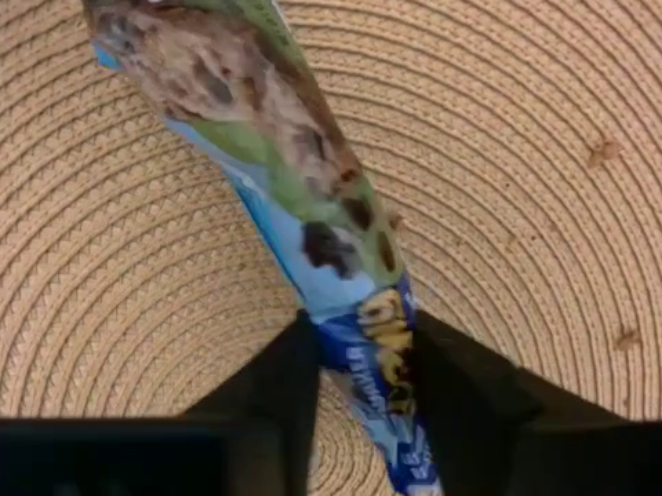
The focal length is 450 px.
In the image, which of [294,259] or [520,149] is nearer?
[294,259]

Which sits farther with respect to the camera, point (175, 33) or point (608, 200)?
point (608, 200)

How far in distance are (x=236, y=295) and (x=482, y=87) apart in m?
0.086

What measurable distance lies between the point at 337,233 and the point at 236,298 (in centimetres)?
4.8

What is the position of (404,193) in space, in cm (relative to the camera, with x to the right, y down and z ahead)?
(2.0, -1.5, 12.2)

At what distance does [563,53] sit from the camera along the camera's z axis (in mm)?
121

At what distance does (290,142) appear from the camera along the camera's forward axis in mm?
82

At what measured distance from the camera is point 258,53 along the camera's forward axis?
3.16 inches

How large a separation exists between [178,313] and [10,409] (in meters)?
0.053

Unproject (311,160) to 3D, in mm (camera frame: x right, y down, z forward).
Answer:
(-4, -16, 83)

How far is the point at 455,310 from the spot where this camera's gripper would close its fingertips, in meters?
0.034

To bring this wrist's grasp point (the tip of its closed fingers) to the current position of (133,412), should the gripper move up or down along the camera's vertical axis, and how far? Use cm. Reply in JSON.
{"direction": "down", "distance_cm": 2.7}

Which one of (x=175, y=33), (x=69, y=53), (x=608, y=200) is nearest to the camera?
(x=175, y=33)

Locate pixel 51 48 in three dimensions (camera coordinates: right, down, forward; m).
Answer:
(-0.067, -0.048, 0.105)

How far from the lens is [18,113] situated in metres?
0.106

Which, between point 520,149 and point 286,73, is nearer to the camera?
point 286,73

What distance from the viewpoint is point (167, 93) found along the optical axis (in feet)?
0.267

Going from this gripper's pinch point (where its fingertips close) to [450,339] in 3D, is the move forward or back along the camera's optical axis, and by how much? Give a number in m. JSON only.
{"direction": "back", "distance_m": 0.022}

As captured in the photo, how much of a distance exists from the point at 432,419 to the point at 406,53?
0.089m

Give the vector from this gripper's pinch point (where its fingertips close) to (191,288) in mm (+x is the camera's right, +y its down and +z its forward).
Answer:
(-46, -8, 10)

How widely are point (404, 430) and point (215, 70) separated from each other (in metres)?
0.081

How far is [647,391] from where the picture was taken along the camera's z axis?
0.459 feet

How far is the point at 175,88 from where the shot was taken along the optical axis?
0.265ft

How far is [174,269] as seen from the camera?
118 mm

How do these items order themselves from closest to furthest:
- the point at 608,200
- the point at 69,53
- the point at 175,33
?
the point at 175,33 → the point at 69,53 → the point at 608,200

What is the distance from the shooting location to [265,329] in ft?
0.403

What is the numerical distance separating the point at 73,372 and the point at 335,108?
10.0 centimetres
